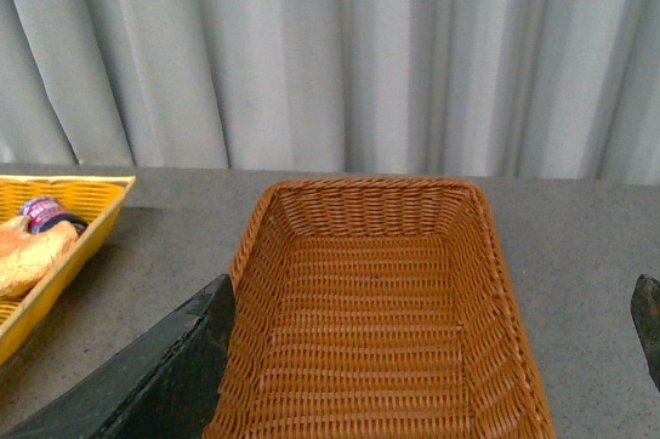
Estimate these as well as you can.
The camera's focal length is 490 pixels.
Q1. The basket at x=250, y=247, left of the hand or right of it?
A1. Left.

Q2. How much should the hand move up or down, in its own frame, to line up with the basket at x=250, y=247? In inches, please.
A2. 8.3 inches down.

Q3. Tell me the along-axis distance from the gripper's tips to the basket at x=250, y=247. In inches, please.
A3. 11.0 inches.

